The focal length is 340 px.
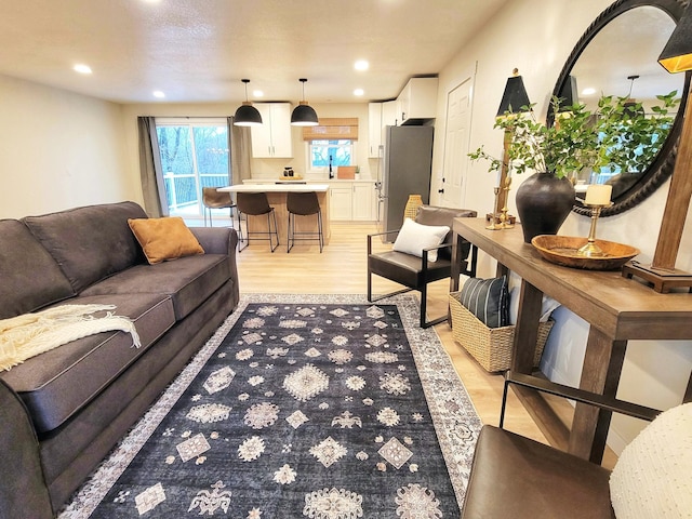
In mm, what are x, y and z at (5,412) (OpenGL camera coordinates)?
(-961, -432, -952)

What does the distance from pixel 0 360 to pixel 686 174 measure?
227cm

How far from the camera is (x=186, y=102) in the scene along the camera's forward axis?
260 inches

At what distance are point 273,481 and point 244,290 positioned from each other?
7.38 ft

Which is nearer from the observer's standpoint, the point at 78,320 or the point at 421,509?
the point at 421,509

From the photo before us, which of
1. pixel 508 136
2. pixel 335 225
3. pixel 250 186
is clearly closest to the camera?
pixel 508 136

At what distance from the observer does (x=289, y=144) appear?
667 centimetres

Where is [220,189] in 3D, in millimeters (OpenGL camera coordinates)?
(-1895, 1049, -5070)

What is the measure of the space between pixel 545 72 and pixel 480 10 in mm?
1028

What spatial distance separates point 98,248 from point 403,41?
322 centimetres

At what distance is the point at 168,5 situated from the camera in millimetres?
2572

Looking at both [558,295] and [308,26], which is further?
[308,26]

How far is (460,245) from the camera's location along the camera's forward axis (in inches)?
97.2

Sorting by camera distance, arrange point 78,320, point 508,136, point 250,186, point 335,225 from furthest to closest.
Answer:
point 335,225, point 250,186, point 508,136, point 78,320

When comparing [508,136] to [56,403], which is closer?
[56,403]

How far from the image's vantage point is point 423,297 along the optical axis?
253cm

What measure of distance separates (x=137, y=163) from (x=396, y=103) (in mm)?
5512

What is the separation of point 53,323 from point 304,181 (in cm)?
538

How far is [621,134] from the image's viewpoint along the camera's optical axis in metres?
1.29

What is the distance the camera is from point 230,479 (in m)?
1.32

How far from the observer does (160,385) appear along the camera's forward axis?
1.77m

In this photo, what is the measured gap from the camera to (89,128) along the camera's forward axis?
20.0 feet

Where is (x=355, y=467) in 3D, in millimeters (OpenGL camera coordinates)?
(37, -846, -1369)
